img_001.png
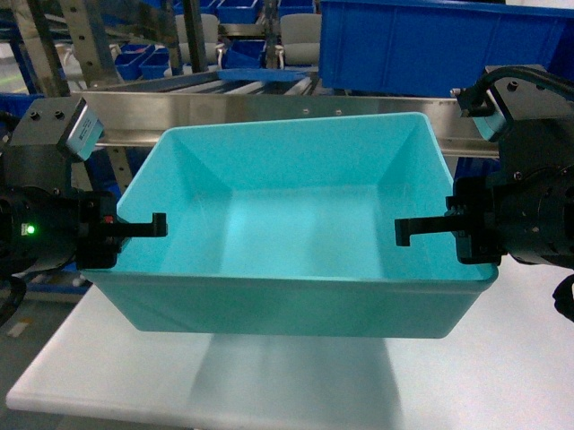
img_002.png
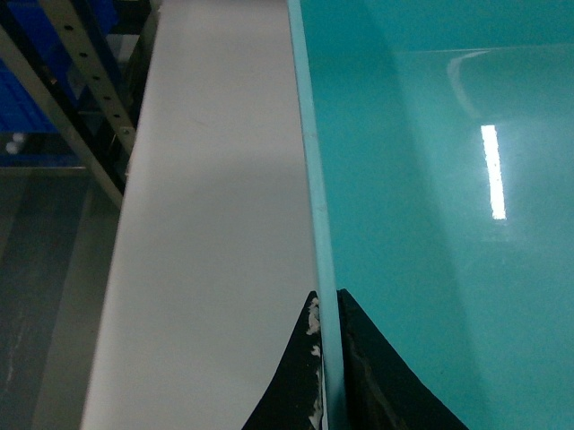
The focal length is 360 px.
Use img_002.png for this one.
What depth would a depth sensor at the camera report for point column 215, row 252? Maybe 264 mm.
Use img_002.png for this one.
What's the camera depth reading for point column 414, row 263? Estimated at 178 mm.
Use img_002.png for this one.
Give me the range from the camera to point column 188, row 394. Its depth is about 222 mm.
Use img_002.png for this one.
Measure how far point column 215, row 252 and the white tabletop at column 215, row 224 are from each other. Roughly 23 mm.
